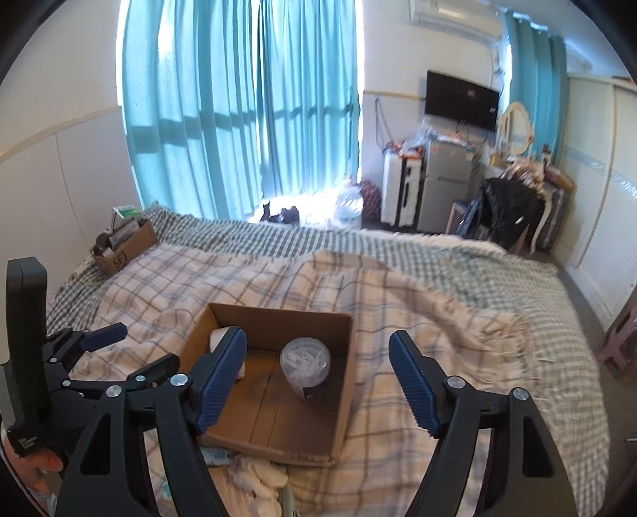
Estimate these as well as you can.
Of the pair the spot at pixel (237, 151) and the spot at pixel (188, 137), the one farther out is the spot at pixel (237, 151).
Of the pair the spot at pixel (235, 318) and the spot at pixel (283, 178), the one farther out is the spot at pixel (283, 178).
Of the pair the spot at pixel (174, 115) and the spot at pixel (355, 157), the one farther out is the spot at pixel (355, 157).
